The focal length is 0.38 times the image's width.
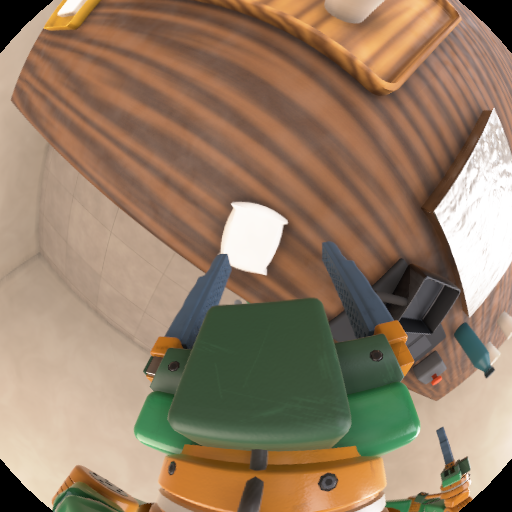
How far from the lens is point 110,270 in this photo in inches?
49.31

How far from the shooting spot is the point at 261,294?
0.288 metres

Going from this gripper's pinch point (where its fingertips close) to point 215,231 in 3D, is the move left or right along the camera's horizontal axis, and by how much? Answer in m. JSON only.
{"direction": "left", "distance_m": 0.069}

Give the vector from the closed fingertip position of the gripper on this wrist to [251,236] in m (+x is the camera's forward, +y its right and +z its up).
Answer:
(0.063, -0.022, 0.023)

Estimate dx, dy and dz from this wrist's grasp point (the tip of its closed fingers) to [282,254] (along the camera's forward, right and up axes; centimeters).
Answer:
(9.0, 1.8, 0.2)

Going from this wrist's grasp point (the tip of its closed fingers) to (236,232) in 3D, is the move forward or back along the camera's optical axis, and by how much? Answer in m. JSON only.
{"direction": "forward", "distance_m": 0.062}

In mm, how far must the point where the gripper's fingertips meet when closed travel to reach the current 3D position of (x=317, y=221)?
99

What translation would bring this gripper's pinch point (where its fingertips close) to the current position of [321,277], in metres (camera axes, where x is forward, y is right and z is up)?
(0.100, 0.077, -0.030)

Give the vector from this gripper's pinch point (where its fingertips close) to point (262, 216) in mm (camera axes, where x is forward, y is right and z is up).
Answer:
(51, -9, 45)

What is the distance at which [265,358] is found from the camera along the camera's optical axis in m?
0.034

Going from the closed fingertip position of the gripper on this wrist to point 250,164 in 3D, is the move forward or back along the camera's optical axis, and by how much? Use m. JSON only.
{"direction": "forward", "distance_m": 0.043}

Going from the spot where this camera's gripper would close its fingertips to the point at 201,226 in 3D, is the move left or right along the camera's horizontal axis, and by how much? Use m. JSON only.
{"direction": "left", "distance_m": 0.088}

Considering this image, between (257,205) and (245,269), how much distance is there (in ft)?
0.273

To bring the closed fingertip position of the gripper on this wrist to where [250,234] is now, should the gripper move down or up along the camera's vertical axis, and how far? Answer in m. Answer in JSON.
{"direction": "up", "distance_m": 0.026}

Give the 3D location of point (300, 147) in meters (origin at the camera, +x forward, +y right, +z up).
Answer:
(0.197, 0.051, 0.124)

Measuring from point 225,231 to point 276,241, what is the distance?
63 mm

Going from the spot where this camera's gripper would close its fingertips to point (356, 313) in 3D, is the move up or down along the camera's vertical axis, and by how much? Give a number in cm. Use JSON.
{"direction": "down", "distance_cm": 2.7}

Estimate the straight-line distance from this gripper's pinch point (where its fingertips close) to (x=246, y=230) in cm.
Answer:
7.3

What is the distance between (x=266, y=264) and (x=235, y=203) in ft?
0.279

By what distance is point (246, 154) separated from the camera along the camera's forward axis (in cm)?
20.6
